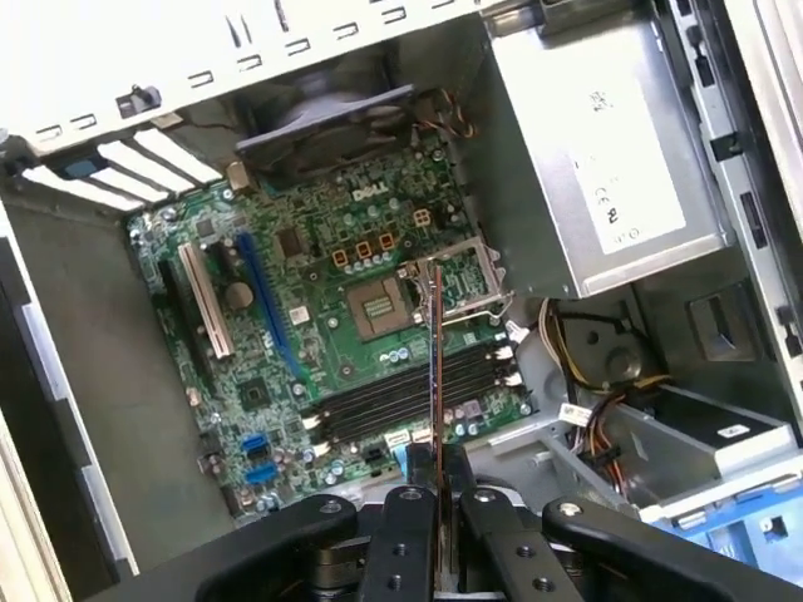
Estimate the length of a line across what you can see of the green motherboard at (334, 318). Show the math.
Real size: about 24.5 cm
Edge pixels: (179, 367), (495, 269)
Apparent size = sqrt((495 - 179)^2 + (367 - 269)^2) = 331 px
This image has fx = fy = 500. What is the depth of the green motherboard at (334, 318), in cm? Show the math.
Distance from the camera = focal length * real size / apparent size = 500 * 24.5 / 331 = 37.0 cm
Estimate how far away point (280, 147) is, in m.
0.247
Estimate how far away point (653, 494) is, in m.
0.328
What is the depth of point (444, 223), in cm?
37.2
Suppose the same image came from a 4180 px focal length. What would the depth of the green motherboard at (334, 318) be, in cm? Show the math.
Distance from the camera = focal length * real size / apparent size = 4180 * 24.5 / 331 = 309.4 cm
